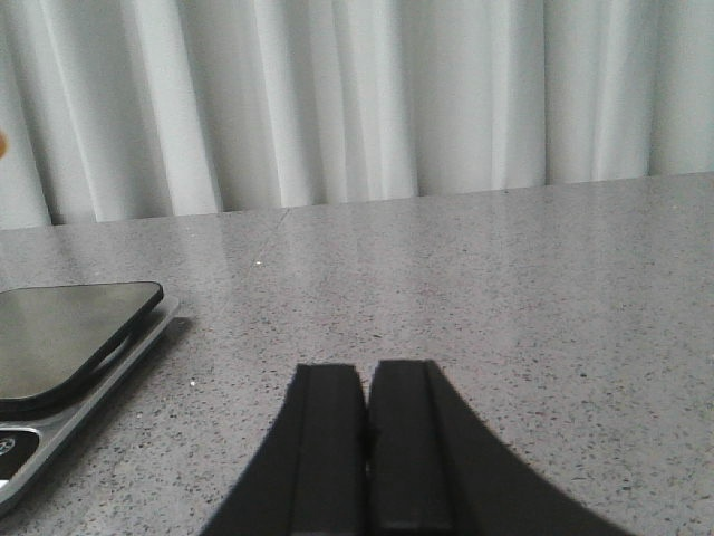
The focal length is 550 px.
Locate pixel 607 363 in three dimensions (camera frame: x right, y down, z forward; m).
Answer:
(0.141, 0.060, 0.309)

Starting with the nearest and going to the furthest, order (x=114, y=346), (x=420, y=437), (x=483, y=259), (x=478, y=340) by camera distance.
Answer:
1. (x=420, y=437)
2. (x=114, y=346)
3. (x=478, y=340)
4. (x=483, y=259)

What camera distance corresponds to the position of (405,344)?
1.146 feet

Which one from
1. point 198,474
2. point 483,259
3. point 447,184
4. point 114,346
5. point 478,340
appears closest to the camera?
point 198,474

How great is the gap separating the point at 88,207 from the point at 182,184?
0.476ft

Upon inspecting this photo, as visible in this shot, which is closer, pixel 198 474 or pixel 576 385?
pixel 198 474

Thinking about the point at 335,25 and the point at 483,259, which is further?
the point at 335,25

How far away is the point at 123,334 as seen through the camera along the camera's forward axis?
1.083ft

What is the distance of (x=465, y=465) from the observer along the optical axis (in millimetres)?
74

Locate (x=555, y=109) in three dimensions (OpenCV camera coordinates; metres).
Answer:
(0.247, -0.178, 0.678)

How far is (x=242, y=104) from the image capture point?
704 millimetres

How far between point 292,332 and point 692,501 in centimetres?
24.4

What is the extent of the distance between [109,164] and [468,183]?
1.512ft

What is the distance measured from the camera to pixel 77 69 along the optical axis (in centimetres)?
66.0

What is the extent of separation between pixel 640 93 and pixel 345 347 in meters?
0.513

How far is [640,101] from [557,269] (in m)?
0.337

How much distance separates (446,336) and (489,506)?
0.961ft

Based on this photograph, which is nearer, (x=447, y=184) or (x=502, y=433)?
(x=502, y=433)

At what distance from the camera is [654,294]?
382 millimetres

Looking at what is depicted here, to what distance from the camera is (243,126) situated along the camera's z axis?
71.5 centimetres

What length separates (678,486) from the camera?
223 mm

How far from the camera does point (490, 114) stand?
2.223 feet

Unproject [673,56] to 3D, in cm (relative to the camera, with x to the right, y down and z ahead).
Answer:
(37.1, -23.0, 64.3)
